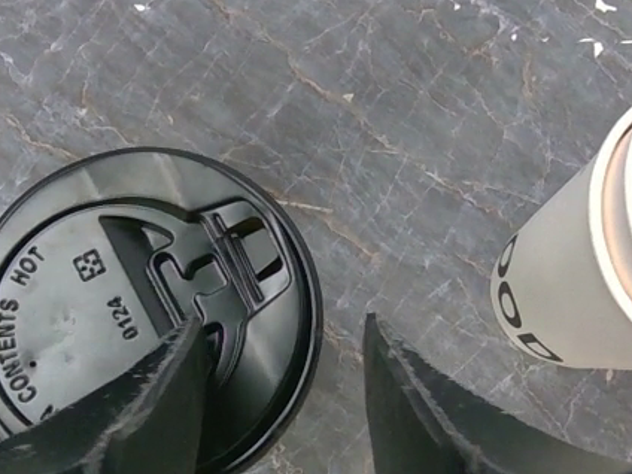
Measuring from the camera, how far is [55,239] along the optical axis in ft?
0.502

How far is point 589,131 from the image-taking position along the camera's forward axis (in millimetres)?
312

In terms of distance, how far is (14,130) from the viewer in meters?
0.281

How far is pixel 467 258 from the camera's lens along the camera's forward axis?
289mm

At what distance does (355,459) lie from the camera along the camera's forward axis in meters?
0.260

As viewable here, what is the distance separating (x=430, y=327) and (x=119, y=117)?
166mm

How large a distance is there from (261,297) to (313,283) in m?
0.013

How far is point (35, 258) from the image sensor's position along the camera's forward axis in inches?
5.96

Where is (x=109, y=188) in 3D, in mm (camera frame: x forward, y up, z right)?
(156, 12, -51)

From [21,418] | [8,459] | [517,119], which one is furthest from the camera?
[517,119]

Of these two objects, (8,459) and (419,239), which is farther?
(419,239)

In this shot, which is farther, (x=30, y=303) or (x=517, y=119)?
(x=517, y=119)

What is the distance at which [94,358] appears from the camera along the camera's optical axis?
14.7 cm

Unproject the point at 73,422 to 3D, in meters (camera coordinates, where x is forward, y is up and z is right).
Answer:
(0.086, -0.025, -0.033)

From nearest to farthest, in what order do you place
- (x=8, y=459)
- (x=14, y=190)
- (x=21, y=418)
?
(x=8, y=459), (x=21, y=418), (x=14, y=190)

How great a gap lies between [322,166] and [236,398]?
0.534 feet

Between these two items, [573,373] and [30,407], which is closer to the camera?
[30,407]

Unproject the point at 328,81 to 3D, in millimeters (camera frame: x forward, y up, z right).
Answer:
(304, 72, 6)

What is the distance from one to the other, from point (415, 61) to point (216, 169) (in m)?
0.182

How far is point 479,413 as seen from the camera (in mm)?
92

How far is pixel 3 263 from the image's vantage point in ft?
0.493

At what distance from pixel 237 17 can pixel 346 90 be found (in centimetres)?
6.3

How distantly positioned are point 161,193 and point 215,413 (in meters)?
0.054
